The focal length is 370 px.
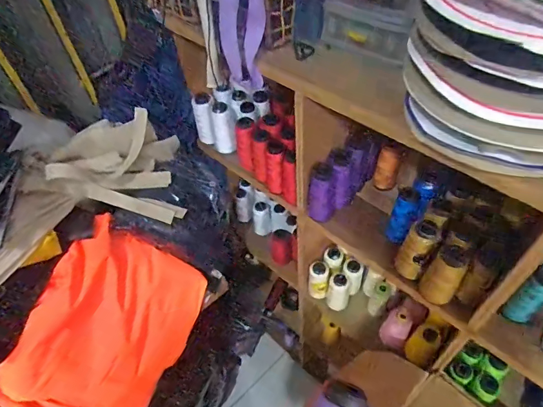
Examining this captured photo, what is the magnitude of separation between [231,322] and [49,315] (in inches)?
27.43

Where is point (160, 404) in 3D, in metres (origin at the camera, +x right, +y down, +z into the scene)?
(-0.343, 0.621, 1.153)

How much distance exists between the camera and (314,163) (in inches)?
25.62

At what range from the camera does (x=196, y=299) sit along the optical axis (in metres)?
0.866

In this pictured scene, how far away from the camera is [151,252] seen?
0.819 m

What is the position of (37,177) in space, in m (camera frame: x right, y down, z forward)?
(-0.425, -0.047, 0.679)

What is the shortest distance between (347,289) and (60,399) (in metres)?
0.629

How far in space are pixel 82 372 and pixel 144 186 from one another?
398 millimetres

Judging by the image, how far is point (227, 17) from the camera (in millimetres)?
504

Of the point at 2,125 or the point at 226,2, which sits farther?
the point at 2,125

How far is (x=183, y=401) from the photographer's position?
118.5 centimetres

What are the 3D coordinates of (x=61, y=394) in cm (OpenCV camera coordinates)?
(-40.8, 37.1, 72.7)

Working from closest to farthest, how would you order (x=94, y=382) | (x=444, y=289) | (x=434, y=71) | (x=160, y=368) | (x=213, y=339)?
1. (x=434, y=71)
2. (x=444, y=289)
3. (x=94, y=382)
4. (x=160, y=368)
5. (x=213, y=339)

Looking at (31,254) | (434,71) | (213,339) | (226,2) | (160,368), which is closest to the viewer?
(434,71)

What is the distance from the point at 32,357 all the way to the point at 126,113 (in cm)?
50.8

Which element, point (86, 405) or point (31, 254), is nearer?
point (31, 254)

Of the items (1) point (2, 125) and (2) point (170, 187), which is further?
(2) point (170, 187)

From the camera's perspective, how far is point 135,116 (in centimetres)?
83.0

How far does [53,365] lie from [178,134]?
52.9 cm

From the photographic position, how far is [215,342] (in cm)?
124.3

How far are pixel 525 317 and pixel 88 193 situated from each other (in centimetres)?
78.1

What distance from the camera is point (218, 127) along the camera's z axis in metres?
0.797

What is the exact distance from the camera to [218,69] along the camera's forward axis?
62.4cm
